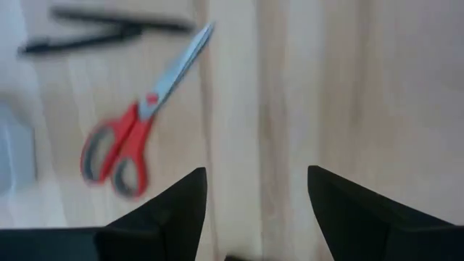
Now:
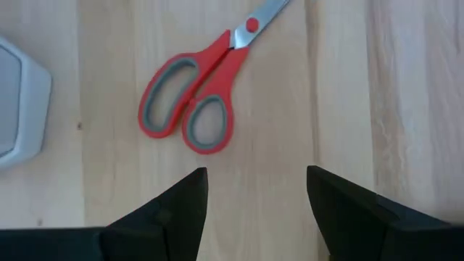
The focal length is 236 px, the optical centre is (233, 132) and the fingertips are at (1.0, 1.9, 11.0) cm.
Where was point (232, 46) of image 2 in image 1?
[138, 117]
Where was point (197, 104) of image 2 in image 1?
[119, 162]
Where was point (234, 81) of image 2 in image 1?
[146, 145]
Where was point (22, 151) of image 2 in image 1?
[17, 187]
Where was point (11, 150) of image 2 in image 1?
[9, 186]
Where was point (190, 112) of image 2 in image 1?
[115, 168]
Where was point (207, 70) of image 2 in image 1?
[121, 138]
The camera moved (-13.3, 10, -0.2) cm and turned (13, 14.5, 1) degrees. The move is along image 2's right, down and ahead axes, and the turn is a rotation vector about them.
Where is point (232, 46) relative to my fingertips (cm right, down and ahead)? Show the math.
Match in image 1: (138, 117)
Lens distortion: small
With the camera's turn undone = (138, 117) rotated by (-13, -14.5, -1) degrees = (57, 176)
Parallax in x = 57 - 232 = -175 px
Pixels from centre = 57 - 233 = -176 px
Depth = (focal length * move right - pixels from centre * move ahead) / parallax = (236 * (-13.3) - (-176) * (-0.2)) / (-175) = (-3138.8 - 35.2) / (-175) = -3174 / (-175) = 18.1 cm
Right of the camera = (x - centre x) * depth / focal length = (232 - 233) * 18.1 / 236 = -0.1 cm
Down from the camera = (y - centre y) * depth / focal length = (46 - 132) * 18.1 / 236 = -6.6 cm
Offset = (right, down, depth) - fingertips = (-0.1, -6.6, 18.1) - (1.0, 1.9, 11.0) = (-1.1, -8.5, 7.1) cm
Between the fingers? no
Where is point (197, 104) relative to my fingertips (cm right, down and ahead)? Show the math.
Match in image 1: (119, 162)
Lens distortion: small
With the camera's turn undone = (119, 162) rotated by (-13, -14.5, -1) degrees = (23, 234)
Parallax in x = 23 - 197 = -174 px
Pixels from centre = 23 - 233 = -210 px
Depth = (focal length * move right - pixels from centre * move ahead) / parallax = (236 * (-13.3) - (-210) * (-0.2)) / (-174) = (-3138.8 - 42) / (-174) = -3180.8 / (-174) = 18.3 cm
Right of the camera = (x - centre x) * depth / focal length = (197 - 233) * 18.3 / 236 = -2.8 cm
Down from the camera = (y - centre y) * depth / focal length = (104 - 132) * 18.3 / 236 = -2.2 cm
Offset = (right, down, depth) - fingertips = (-2.8, -2.2, 18.3) - (1.0, 1.9, 11.0) = (-3.8, -4.1, 7.3) cm
Between the fingers? no
